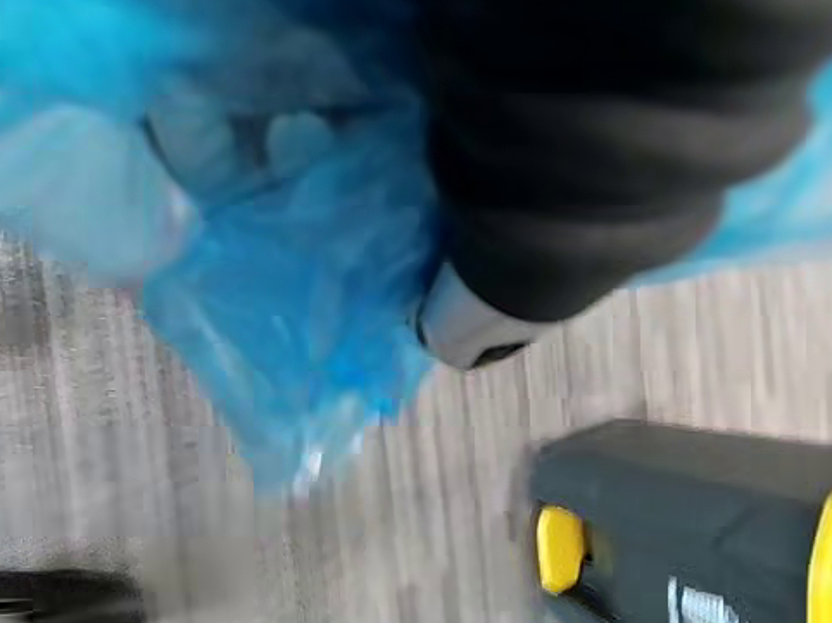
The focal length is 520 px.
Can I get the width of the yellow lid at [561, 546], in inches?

About 3.0 inches

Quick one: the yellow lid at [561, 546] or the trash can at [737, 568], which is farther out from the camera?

The yellow lid

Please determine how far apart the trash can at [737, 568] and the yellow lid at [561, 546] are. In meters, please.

About 0.286 meters

